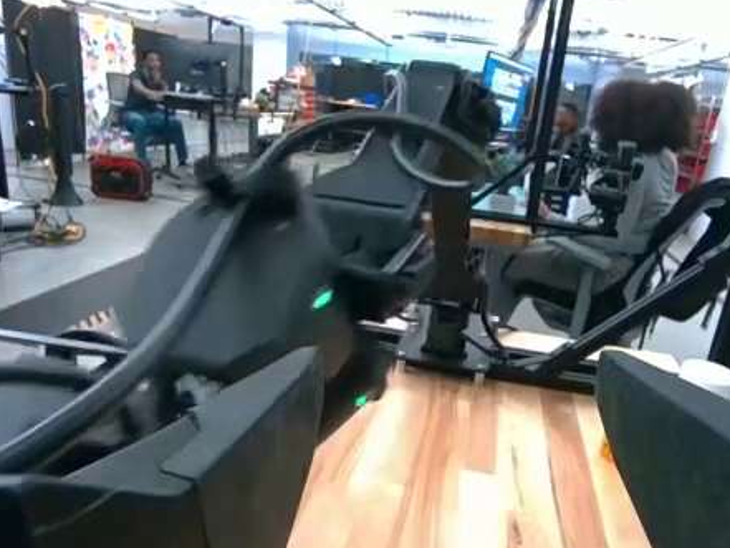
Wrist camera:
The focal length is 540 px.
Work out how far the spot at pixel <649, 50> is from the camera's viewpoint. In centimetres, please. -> 403.8 centimetres
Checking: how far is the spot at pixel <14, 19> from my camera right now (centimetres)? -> 380.8 centimetres
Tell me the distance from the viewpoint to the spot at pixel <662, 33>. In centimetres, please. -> 392.2 centimetres
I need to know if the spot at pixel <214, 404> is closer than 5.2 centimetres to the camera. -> No
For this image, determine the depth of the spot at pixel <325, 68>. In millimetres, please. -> 5065 millimetres
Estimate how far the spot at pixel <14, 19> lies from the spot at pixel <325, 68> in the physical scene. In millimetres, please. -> 2329 millimetres
